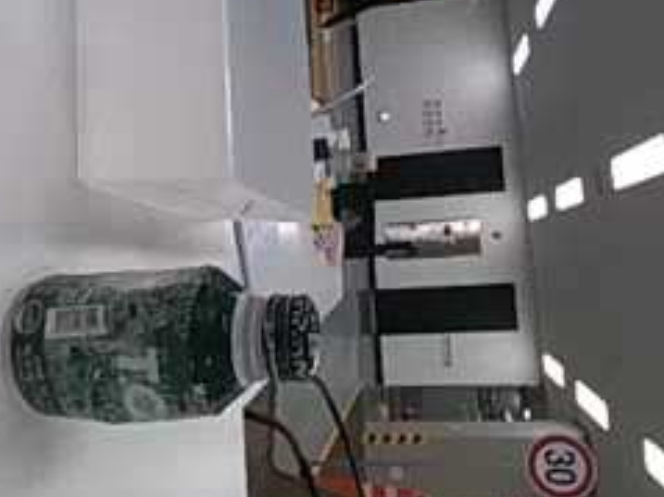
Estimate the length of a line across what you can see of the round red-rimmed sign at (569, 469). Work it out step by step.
Real size ≈ 43.8 cm
Edges: (529, 469), (595, 469)
Size in the image = 595 - 529 = 66 px
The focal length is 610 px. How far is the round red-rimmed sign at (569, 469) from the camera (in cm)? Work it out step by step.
Distance from the camera = focal length * real size / size in the image = 610 * 43.8 / 66 = 404.8 cm
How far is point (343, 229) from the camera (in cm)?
191.4
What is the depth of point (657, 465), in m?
4.75
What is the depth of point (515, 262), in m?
9.12
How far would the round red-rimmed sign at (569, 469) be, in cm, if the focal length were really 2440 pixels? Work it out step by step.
Distance from the camera = focal length * real size / size in the image = 2440 * 43.8 / 66 = 1619.3 cm
